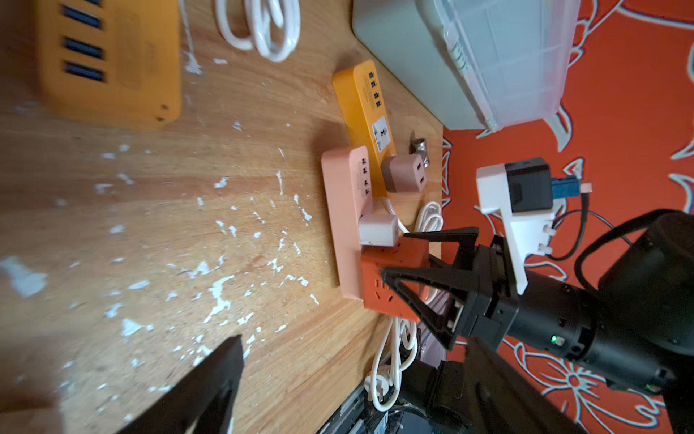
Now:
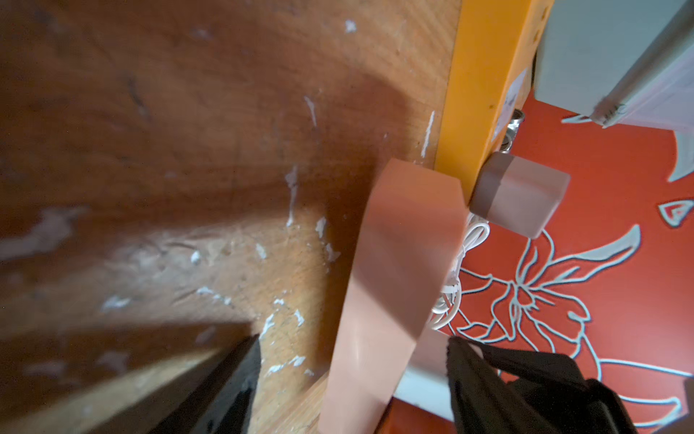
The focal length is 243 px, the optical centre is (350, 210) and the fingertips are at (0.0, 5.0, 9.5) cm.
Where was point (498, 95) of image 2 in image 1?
[367, 130]
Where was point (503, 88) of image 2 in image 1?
[367, 126]
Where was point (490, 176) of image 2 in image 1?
[386, 168]
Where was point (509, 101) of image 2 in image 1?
[379, 131]
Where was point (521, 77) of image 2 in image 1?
[382, 119]
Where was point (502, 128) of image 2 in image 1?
[387, 145]
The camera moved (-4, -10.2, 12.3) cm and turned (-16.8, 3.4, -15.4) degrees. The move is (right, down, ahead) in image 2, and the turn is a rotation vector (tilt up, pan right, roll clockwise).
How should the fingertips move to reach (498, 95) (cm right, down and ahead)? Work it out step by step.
Same point in image 1: (367, 130)
Lens distortion: small
Corrected for the turn = (367, 130) rotated by (16.8, -3.4, 15.4) degrees = (388, 48)
Disparity in x = 388 - 498 = -110 px
Pixels from centre = 388 - 350 = 38 px
Depth = (focal length × move right - pixels from centre × move ahead) / disparity = (243 × (-4) - 38 × 12.3) / (-110) = (-972 - 467.4) / (-110) = -1439.4 / (-110) = 13.1 cm
Right of the camera ≈ 8.0 cm
Down from the camera ≈ -5.8 cm
From the fingertips = (right, down, depth) - fingertips = (8.0, -5.8, 13.1) - (0.0, 5.0, 9.5) = (8.0, -10.8, 3.6) cm
Is that point where the fingertips would close? no
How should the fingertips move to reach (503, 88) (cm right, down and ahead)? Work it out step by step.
Same point in image 1: (367, 126)
Lens distortion: small
Corrected for the turn = (367, 126) rotated by (16.8, -3.4, 15.4) degrees = (390, 43)
Disparity in x = 390 - 503 = -113 px
Pixels from centre = 390 - 350 = 40 px
Depth = (focal length × move right - pixels from centre × move ahead) / disparity = (243 × (-4) - 40 × 12.3) / (-113) = (-972 - 492) / (-113) = -1464 / (-113) = 13.0 cm
Right of the camera ≈ 8.2 cm
Down from the camera ≈ -6.1 cm
From the fingertips = (right, down, depth) - fingertips = (8.2, -6.1, 13.0) - (0.0, 5.0, 9.5) = (8.2, -11.1, 3.5) cm
Is that point where the fingertips would close? no
